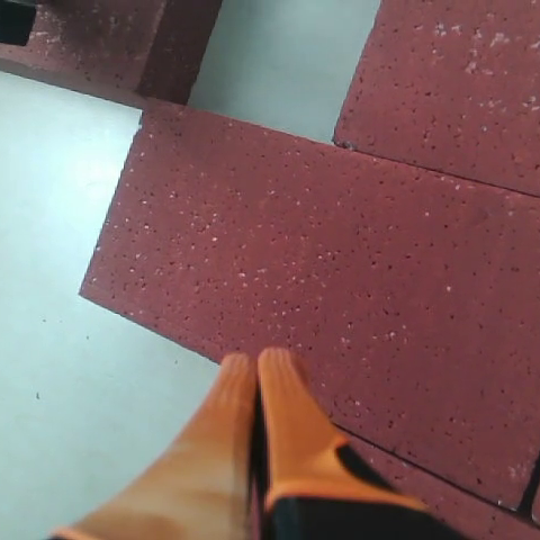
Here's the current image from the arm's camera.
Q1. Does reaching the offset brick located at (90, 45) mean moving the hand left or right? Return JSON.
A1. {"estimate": "left"}

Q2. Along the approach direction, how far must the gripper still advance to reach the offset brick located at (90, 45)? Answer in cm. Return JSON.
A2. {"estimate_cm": 26.3}

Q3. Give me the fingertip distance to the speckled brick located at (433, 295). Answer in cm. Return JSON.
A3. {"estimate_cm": 14.0}

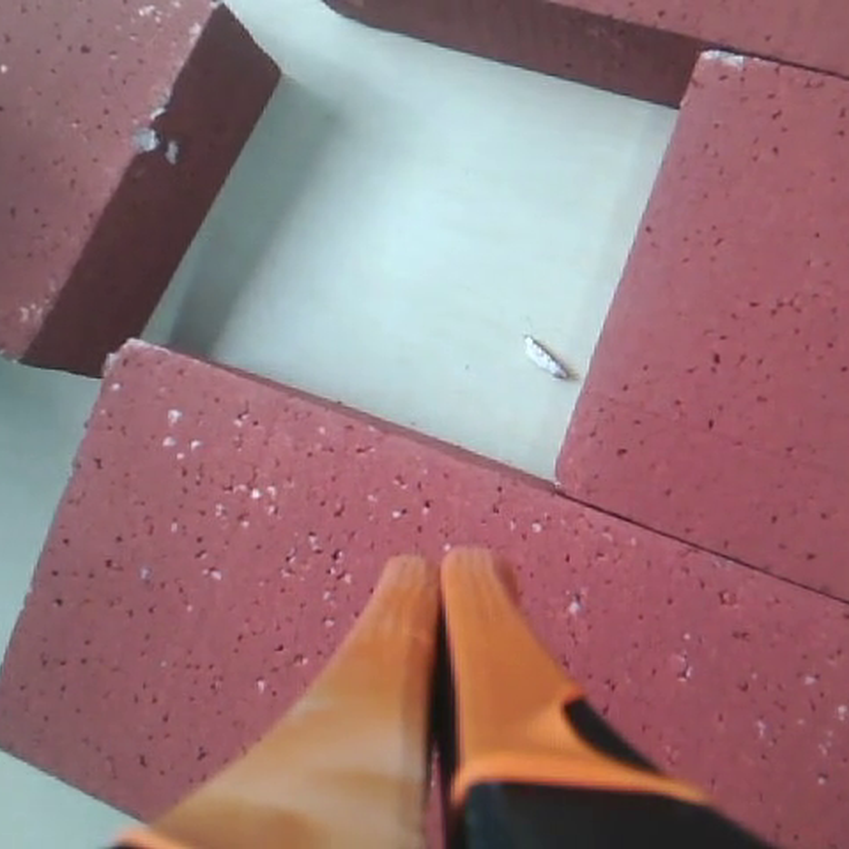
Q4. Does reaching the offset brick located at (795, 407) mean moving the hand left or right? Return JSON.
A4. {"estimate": "right"}

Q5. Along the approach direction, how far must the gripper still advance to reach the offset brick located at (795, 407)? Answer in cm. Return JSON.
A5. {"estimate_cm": 9.1}

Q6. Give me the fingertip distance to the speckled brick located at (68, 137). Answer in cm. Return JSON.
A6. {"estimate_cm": 19.9}

